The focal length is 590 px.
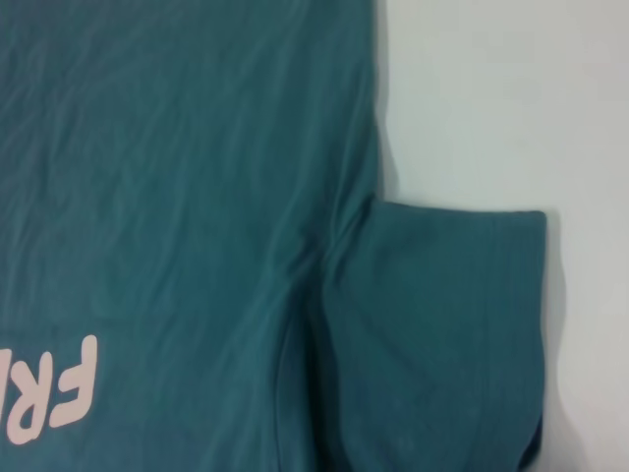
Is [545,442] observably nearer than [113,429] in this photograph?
Yes

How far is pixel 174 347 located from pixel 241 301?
4.5 centimetres

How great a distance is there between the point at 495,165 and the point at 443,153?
0.086ft

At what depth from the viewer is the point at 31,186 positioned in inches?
17.40

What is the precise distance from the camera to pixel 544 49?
0.27 meters

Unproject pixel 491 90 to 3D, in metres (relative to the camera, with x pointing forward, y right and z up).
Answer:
(0.279, 0.080, 0.069)

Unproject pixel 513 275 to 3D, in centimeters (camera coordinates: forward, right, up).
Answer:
(23.8, 7.7, -1.5)

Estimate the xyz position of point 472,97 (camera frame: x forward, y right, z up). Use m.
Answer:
(0.283, 0.072, 0.067)

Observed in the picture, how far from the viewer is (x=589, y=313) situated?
0.22 metres

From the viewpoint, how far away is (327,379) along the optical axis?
0.26 metres

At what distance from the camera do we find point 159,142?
388mm

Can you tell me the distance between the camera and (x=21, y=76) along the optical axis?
1.741ft

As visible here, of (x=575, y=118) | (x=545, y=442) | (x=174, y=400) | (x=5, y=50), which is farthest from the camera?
(x=5, y=50)

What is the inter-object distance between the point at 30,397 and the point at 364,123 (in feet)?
0.81

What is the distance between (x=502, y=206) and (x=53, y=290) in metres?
0.28

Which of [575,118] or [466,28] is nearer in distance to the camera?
[575,118]

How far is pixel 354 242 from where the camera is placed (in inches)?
10.95

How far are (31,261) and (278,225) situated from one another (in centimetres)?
19.9

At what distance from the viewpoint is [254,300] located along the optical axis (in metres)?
0.29

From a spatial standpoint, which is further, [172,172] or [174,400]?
[172,172]

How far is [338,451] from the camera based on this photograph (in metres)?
0.24

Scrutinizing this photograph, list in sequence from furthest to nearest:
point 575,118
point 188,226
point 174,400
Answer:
1. point 188,226
2. point 174,400
3. point 575,118

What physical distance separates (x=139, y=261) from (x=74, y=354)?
0.209 ft
